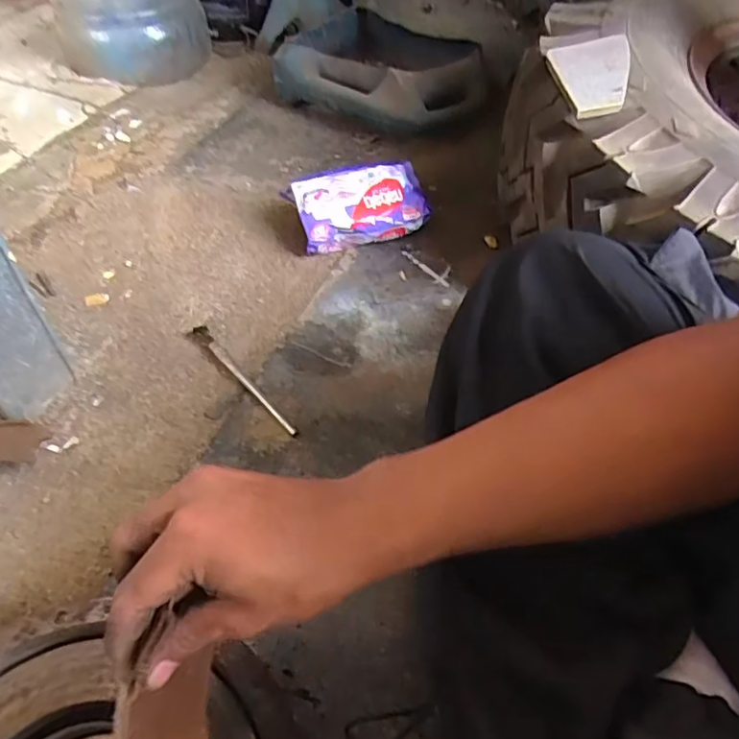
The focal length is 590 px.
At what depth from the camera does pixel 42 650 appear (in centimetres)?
38.3

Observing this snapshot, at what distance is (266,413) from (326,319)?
135 mm

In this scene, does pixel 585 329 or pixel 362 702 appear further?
pixel 362 702

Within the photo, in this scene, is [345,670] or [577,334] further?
[345,670]

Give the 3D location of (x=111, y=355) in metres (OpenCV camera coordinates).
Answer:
(-0.259, -0.014, 0.596)

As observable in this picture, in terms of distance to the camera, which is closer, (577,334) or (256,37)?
(577,334)

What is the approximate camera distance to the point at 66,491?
0.51 metres

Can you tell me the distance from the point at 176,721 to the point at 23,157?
776 millimetres

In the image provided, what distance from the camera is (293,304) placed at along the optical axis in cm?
66.1

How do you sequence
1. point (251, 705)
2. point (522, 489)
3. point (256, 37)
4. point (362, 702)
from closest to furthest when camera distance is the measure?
point (522, 489) → point (251, 705) → point (362, 702) → point (256, 37)

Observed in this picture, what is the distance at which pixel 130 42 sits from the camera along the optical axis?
35.61 inches

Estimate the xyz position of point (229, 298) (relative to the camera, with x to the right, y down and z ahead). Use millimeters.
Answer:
(-156, -79, 665)

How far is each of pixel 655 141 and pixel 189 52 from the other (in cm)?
74.7

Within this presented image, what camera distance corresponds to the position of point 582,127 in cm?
54.1

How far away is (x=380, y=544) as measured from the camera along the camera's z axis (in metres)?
0.28

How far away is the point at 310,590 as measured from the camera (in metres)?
0.27

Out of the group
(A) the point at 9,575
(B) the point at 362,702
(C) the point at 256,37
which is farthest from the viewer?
(C) the point at 256,37

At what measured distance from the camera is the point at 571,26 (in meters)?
0.64

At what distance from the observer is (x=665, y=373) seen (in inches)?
11.79

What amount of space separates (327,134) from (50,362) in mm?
526

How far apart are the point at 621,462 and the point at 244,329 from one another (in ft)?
1.46

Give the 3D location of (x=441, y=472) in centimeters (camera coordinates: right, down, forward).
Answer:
(3.6, 5.1, 29.6)

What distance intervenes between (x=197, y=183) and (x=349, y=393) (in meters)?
0.40
